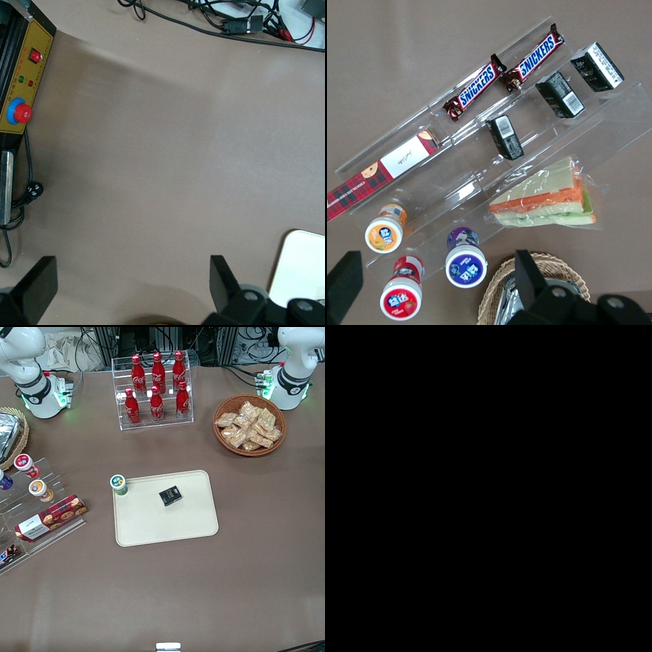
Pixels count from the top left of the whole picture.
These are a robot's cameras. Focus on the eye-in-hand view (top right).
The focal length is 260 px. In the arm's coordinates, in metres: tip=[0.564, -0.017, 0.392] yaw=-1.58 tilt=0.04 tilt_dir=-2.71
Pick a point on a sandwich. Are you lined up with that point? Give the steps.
Sandwich: pixel (546, 199)
Spot straight below the gripper: (450, 158)
Gap right in the image ~ 0.127 m
Gap up in the image ~ -0.026 m
Image right, in the arm's axes = (cos(yaw), sin(yaw)) = (cos(-1.58), sin(-1.58)) = (-0.009, -1.000)
Image up, in the arm's axes = (-sin(yaw), cos(yaw)) = (1.000, -0.009)
Move = gap right * image right + gap up * image up = 0.127 * (-0.009, -1.000) + (-0.026) * (1.000, -0.009) = (-0.027, -0.127) m
New position = tip + move = (0.564, -0.017) + (-0.027, -0.127) = (0.537, -0.144) m
Distance to move = sqrt((-0.027)**2 + (-0.127)**2) = 0.130 m
Lined up (within 0.02 m)? 0.130 >= 0.02, so no
